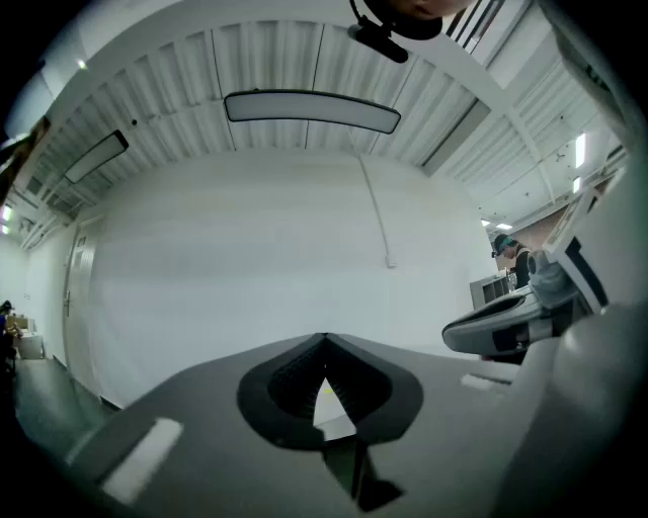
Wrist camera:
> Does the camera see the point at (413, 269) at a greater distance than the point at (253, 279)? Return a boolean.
True
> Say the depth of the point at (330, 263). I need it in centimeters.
Somewhere near 104.3 cm.
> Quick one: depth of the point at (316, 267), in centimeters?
Looks like 102.0 cm.
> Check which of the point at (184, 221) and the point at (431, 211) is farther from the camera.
That's the point at (431, 211).
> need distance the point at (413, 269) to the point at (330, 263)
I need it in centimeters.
About 68.2 cm.
